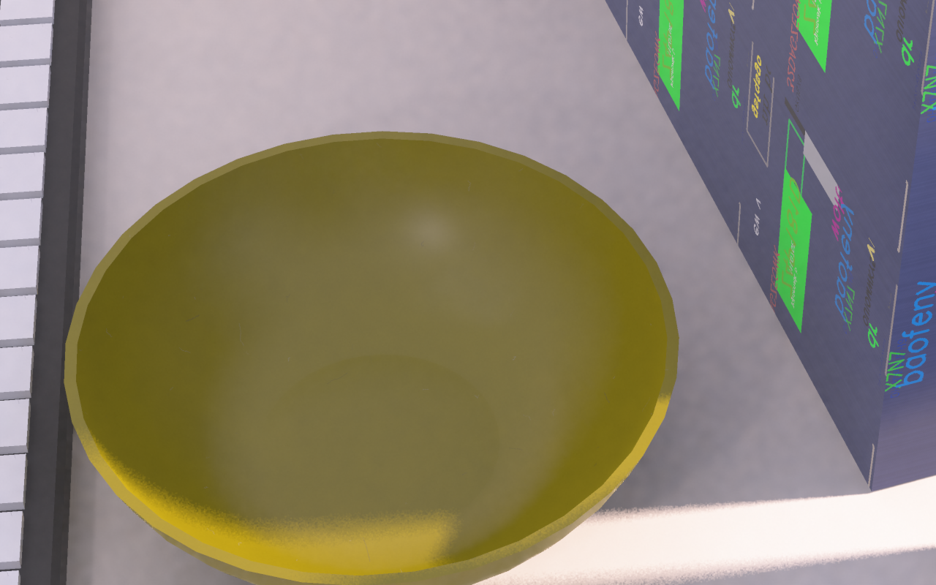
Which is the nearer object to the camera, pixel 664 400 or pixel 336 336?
pixel 664 400

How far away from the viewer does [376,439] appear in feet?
2.315

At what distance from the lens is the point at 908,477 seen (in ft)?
2.276

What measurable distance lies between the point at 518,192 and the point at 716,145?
2.59 inches

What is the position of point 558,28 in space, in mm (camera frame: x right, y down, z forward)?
(28, -81, 824)

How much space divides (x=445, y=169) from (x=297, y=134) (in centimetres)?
8.1

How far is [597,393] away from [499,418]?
29mm

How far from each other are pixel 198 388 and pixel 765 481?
0.500 ft

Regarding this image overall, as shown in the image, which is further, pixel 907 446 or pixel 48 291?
pixel 48 291

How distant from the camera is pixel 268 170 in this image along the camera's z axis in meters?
0.725

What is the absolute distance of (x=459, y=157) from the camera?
2.381 ft

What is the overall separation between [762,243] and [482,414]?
0.304ft

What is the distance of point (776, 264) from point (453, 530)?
0.391 ft

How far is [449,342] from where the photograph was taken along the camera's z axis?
728 mm

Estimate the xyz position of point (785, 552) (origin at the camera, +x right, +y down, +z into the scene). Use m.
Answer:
(0.081, 0.066, 0.681)

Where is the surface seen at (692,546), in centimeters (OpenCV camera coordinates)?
(5.7, 6.5, 68.3)

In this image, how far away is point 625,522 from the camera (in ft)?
2.261

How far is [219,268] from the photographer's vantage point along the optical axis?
724 millimetres

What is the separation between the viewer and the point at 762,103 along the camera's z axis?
705mm

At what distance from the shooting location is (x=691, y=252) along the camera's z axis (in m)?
0.756
